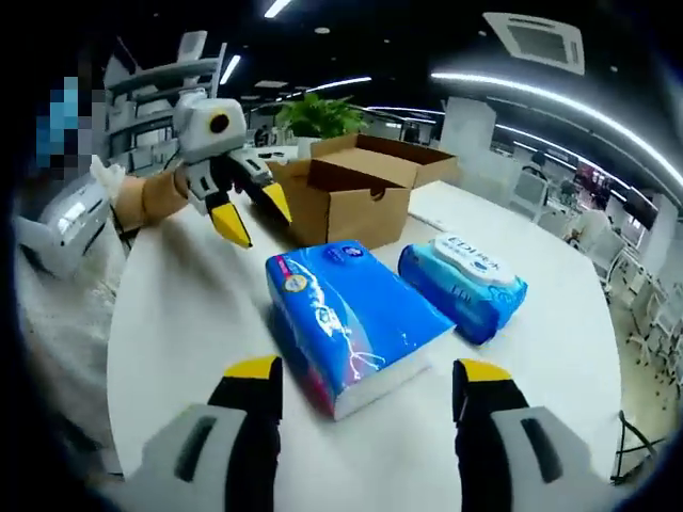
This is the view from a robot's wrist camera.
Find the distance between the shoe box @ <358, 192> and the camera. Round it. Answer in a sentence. That's 0.26 metres.
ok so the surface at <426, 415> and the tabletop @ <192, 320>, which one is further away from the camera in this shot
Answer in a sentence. The tabletop @ <192, 320>, it's more distant.
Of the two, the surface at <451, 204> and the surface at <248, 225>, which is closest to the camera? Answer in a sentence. That's the surface at <248, 225>.
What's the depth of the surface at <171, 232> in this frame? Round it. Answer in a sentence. Its depth is about 0.30 metres.
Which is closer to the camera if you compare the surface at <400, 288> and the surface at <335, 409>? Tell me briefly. The surface at <335, 409>, by the look of it.
